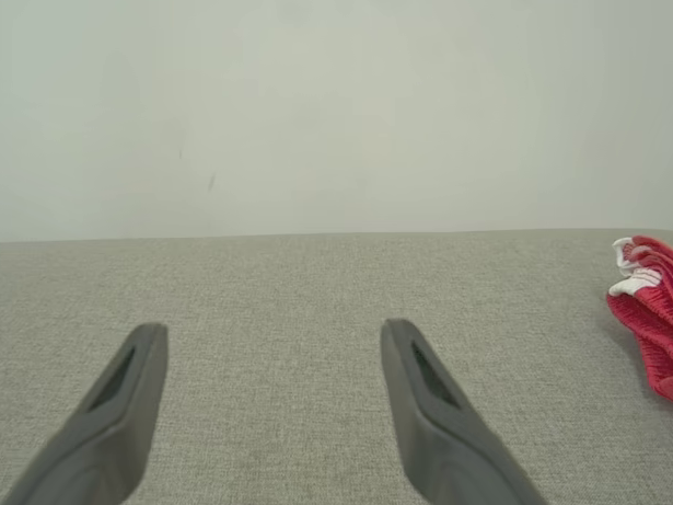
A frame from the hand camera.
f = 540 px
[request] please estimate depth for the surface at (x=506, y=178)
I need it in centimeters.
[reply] Roughly 64.7 centimeters.
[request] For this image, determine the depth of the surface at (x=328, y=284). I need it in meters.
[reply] Roughly 0.379 meters.
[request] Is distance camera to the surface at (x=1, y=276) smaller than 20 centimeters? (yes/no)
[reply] No.
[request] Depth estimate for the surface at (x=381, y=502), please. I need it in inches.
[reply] Roughly 8.4 inches.
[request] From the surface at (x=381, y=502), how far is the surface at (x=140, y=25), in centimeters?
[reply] Roughly 55.9 centimeters.
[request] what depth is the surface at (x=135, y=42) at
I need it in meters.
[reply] Roughly 0.590 meters.
